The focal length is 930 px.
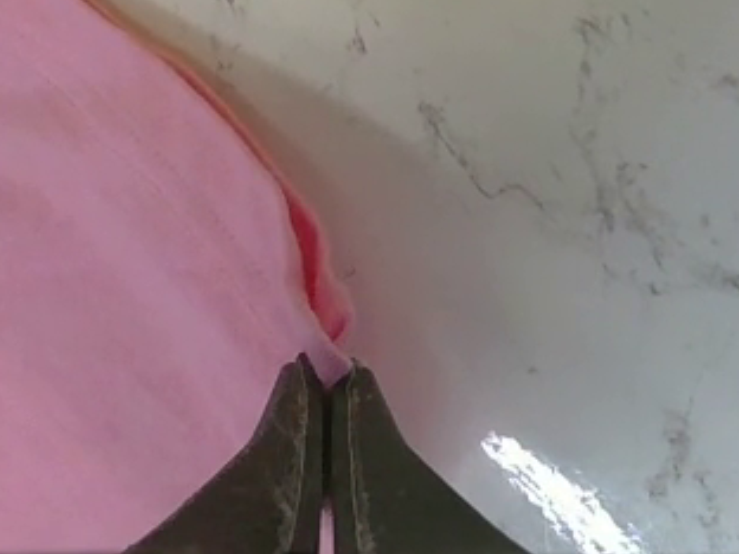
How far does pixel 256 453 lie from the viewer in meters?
0.105

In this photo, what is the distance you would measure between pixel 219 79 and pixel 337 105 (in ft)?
0.086

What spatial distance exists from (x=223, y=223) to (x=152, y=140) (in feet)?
0.075

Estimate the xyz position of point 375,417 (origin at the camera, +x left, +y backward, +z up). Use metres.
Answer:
(-0.001, -0.118, -0.018)

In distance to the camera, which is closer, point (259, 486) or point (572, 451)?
point (259, 486)

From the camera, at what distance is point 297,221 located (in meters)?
0.177

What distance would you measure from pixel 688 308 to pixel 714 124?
31 mm

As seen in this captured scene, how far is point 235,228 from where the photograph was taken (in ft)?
0.582

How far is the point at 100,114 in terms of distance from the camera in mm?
186

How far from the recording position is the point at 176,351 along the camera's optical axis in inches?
7.43

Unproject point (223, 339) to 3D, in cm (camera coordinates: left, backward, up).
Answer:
(2.9, -18.3, -1.2)

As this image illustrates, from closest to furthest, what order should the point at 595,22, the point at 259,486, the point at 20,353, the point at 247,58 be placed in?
1. the point at 259,486
2. the point at 595,22
3. the point at 247,58
4. the point at 20,353

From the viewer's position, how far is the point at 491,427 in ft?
0.574

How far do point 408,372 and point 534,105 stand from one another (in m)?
0.056

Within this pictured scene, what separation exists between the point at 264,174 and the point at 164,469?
6.8cm

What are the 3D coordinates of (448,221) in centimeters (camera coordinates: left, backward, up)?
(-1.4, -17.1, 1.0)

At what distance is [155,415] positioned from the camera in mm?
194

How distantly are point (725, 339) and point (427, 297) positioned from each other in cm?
5.3

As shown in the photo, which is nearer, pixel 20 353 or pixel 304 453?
pixel 304 453

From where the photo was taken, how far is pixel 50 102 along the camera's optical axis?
190 millimetres

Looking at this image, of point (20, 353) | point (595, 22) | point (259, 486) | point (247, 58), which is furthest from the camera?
point (20, 353)

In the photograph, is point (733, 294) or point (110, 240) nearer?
point (733, 294)

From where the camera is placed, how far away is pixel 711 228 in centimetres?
15.4
